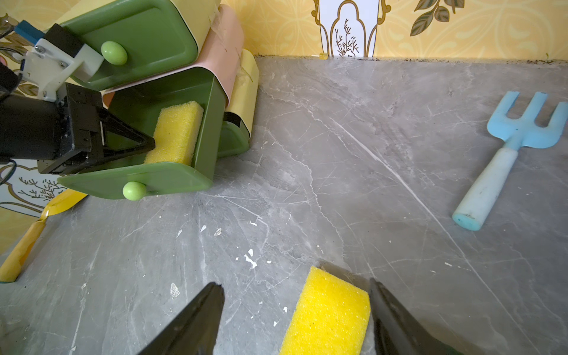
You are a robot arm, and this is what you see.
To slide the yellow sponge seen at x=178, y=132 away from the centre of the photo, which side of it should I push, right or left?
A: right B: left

A: right

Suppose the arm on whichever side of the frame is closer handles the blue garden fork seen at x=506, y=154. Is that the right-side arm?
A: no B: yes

B: yes

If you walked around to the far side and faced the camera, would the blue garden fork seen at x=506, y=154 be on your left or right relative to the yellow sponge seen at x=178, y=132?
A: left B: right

A: left

